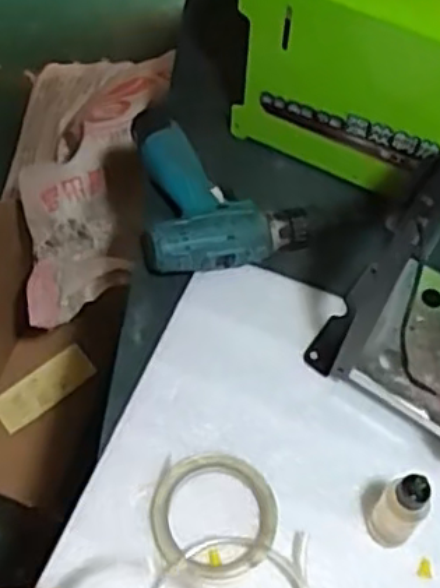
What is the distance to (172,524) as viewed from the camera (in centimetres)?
67.5

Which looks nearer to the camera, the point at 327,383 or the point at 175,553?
the point at 175,553

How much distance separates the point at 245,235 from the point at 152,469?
0.769 ft

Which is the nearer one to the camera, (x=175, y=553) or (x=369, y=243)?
(x=175, y=553)

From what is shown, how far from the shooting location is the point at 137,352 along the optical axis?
0.796 meters

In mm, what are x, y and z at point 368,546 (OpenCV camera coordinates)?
(122, 207, 697)

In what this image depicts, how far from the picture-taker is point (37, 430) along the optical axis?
147.8 cm

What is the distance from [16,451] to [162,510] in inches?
33.53

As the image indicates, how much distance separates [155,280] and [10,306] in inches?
28.23

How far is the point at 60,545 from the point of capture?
2.229 feet

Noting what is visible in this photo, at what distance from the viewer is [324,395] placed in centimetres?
74.7

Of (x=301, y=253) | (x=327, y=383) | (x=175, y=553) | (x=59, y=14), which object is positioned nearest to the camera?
(x=175, y=553)

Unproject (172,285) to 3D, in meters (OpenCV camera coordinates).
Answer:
(-0.047, -0.010, 0.806)

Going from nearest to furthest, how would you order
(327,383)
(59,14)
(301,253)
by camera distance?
(327,383) < (301,253) < (59,14)

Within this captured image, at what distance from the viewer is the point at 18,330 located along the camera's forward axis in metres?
1.499

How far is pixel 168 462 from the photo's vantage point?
718 mm

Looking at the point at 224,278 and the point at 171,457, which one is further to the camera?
the point at 224,278

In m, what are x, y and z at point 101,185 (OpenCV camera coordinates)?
(-0.175, -0.162, 1.183)

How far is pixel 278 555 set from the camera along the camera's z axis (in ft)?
2.174

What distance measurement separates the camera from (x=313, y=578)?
0.687 metres

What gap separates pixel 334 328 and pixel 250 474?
16.5 cm

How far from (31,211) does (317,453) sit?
65.2cm

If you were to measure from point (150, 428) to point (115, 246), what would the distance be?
2.044ft
